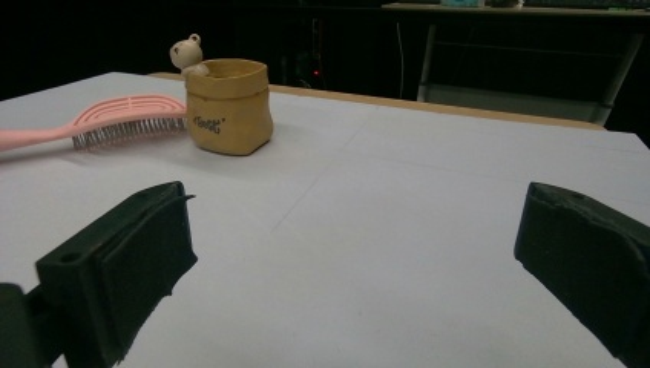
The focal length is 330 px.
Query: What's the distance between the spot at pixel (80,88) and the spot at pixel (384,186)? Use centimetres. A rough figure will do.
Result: approximately 52 cm
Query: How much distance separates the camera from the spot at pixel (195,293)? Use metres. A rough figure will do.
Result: approximately 0.18 m
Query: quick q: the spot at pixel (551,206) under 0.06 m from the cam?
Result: nope
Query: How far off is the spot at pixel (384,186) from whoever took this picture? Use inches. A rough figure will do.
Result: approximately 11 in
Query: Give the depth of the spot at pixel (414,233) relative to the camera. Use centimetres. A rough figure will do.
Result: approximately 23 cm
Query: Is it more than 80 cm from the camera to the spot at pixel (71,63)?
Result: yep
